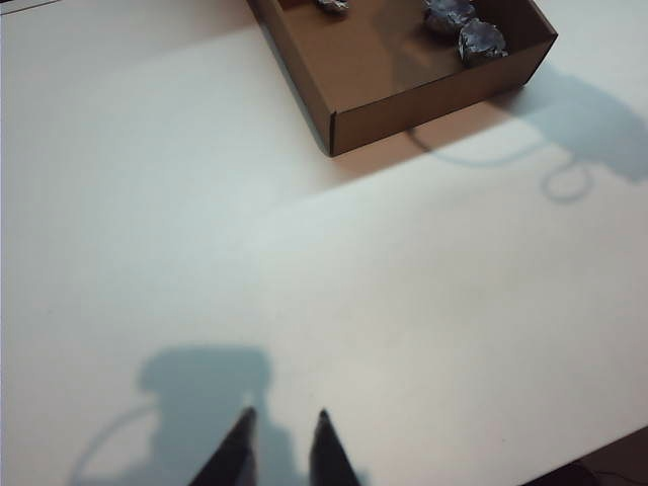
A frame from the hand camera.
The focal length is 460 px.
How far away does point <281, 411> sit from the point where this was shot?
33.6 centimeters.
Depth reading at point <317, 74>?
44.0 centimeters.
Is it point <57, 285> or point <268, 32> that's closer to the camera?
Point <57, 285>.
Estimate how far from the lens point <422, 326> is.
36.0 centimeters.
